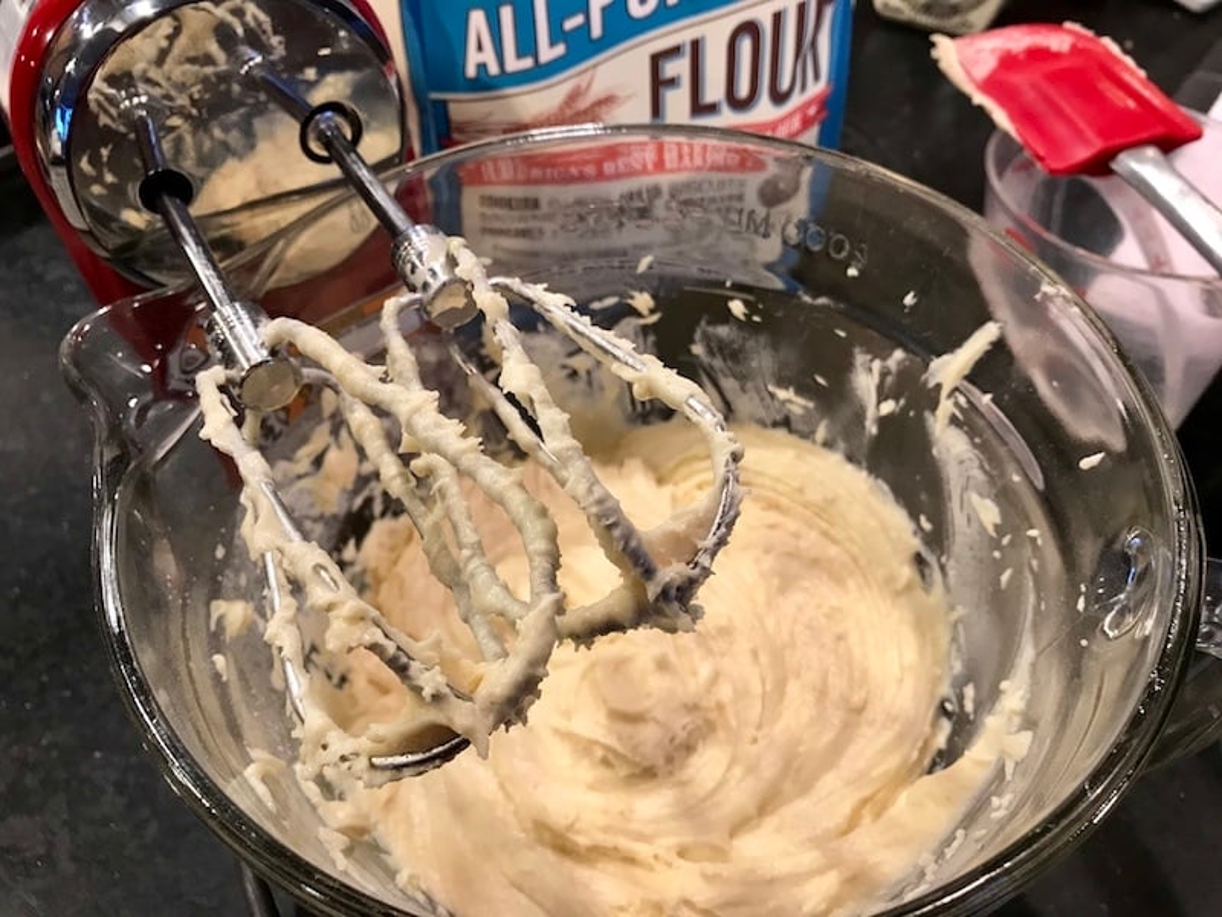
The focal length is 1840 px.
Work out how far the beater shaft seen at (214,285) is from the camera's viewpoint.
The beater shaft seen at (214,285) appears at a camera distance of 38.2 cm.
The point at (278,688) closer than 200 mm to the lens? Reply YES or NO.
NO
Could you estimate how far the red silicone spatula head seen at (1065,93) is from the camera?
Seen from the camera, the red silicone spatula head seen at (1065,93) lies at a depth of 49.6 cm.
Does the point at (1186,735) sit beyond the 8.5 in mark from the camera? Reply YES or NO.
YES
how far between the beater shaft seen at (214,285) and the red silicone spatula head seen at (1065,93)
The 3D distance between the beater shaft seen at (214,285) and the red silicone spatula head seen at (1065,93) comes to 24.2 cm.
